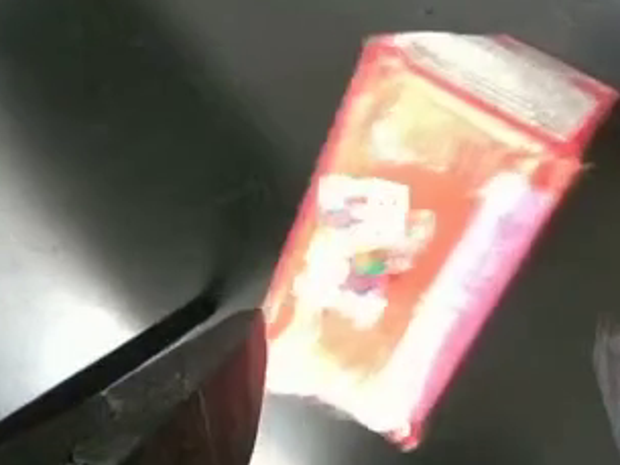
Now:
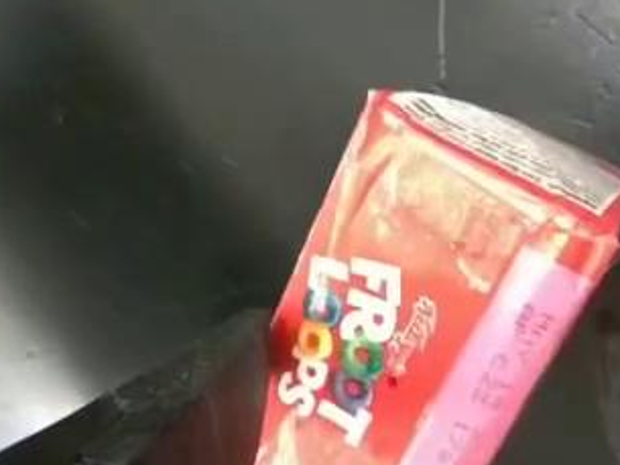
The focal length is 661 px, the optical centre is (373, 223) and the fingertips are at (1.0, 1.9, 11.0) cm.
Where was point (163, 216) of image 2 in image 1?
[177, 124]
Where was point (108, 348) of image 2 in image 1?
[133, 242]
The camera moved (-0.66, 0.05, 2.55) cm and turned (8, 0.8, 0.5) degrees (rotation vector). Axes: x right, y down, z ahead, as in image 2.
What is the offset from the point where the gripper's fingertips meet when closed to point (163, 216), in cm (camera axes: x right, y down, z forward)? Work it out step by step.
Same point in image 1: (177, 124)
Lens distortion: small
With the camera's turn undone = (177, 124) rotated by (-8, -0.8, -0.5) degrees = (169, 219)
Parallax in x = 169 - 163 = 6 px, too small to triangulate
Depth: about 24.8 cm
Right of the camera = (x - centre x) * depth / focal length = (163 - 373) * 24.8 / 661 = -7.9 cm
Down from the camera = (y - centre y) * depth / focal length = (216 - 223) * 24.8 / 661 = -0.3 cm
Offset = (right, down, depth) - fingertips = (-7.9, -0.3, 24.8) - (1.0, 1.9, 11.0) = (-8.9, -2.2, 13.8) cm
Between the fingers? no
